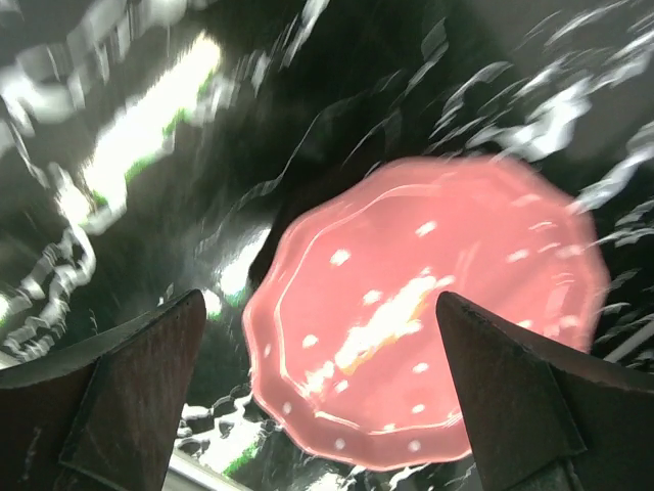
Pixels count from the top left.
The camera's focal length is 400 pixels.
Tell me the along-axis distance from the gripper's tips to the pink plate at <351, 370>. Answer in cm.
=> Estimated 1.5cm.
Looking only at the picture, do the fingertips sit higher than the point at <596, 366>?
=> Yes.
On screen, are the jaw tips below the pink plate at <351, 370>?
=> No.
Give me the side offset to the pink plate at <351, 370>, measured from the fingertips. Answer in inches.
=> That's 0.6in right.
